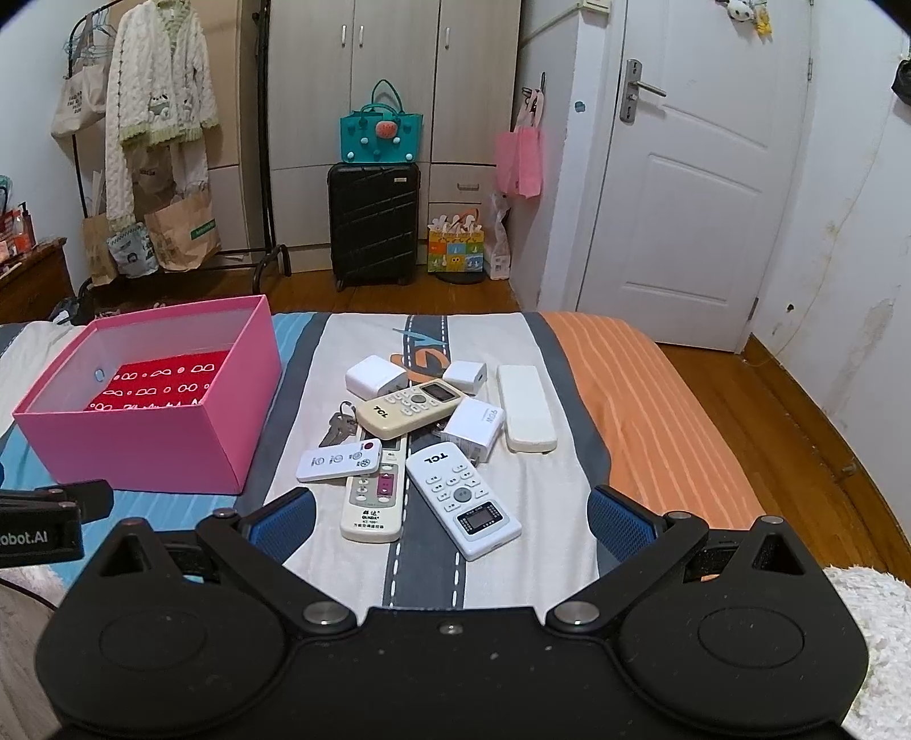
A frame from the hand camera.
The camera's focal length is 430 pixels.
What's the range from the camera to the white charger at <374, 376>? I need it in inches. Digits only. 18.5
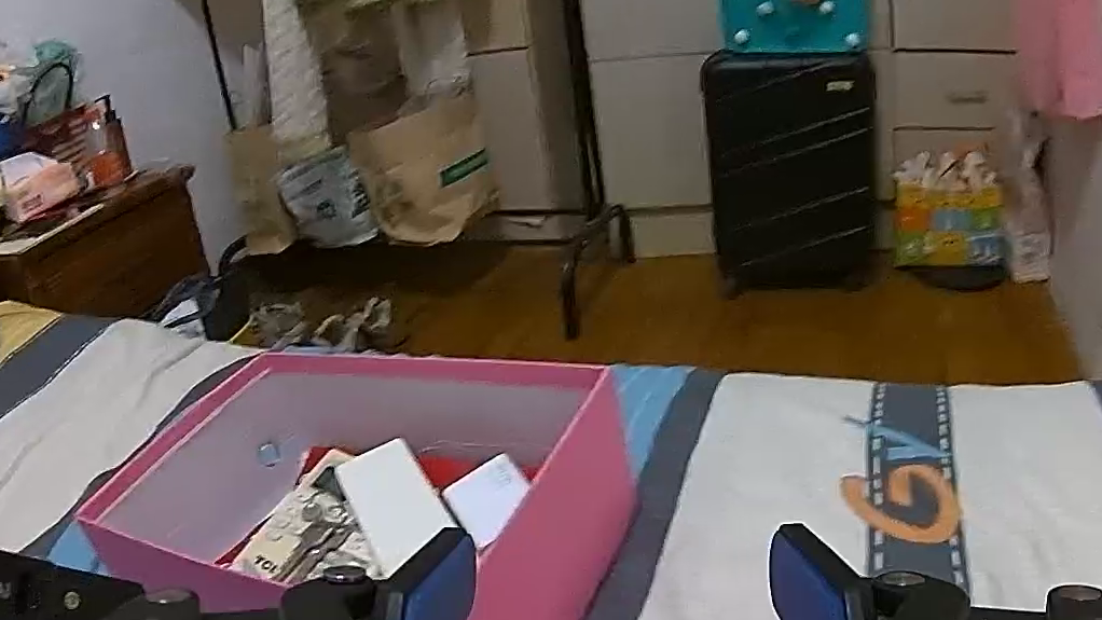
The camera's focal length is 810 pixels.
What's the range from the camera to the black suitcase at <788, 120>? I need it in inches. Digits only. 61.5
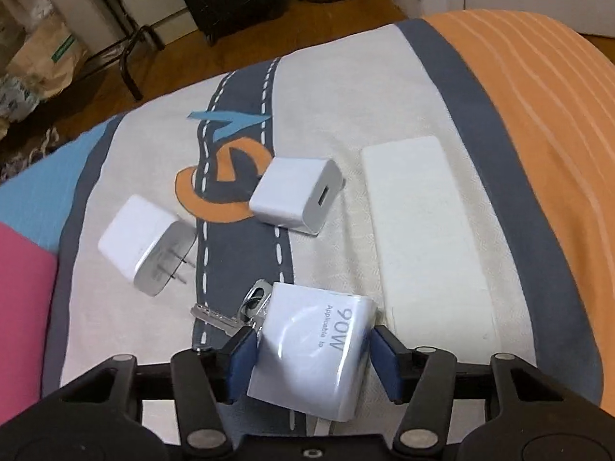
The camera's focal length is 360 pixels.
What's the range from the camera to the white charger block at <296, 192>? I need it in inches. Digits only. 7.5
